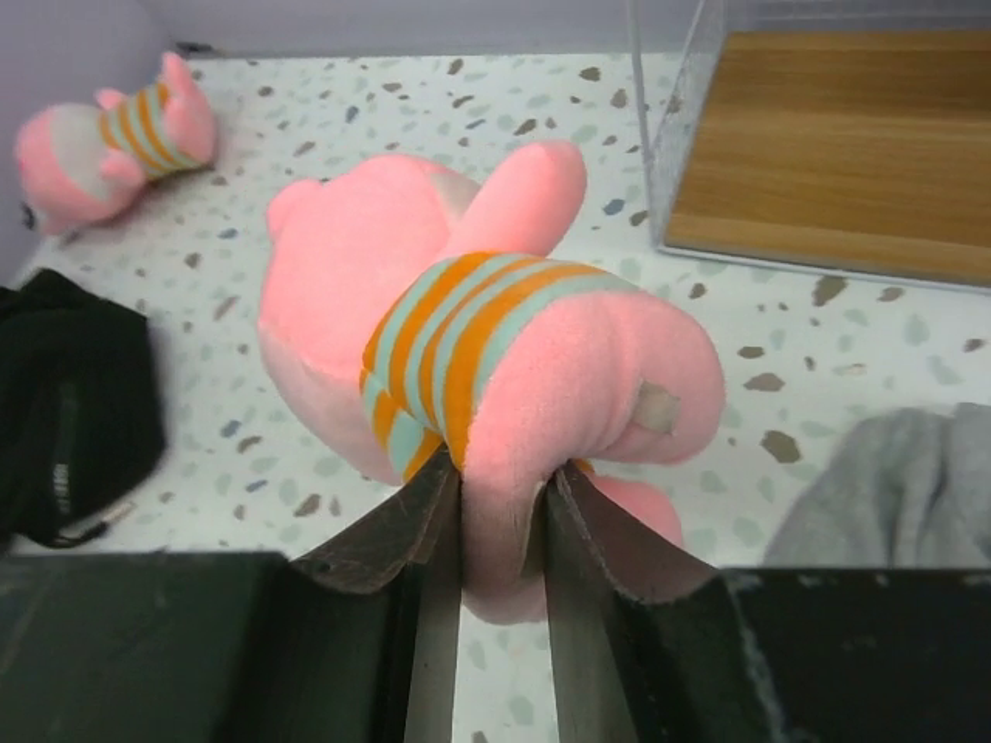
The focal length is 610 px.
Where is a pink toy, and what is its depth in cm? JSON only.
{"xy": [87, 158], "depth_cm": 52.0}
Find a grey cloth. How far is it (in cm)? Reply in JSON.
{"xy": [903, 496], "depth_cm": 28.0}
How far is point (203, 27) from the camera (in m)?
0.662
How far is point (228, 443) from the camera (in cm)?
43.0
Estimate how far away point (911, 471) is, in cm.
28.1
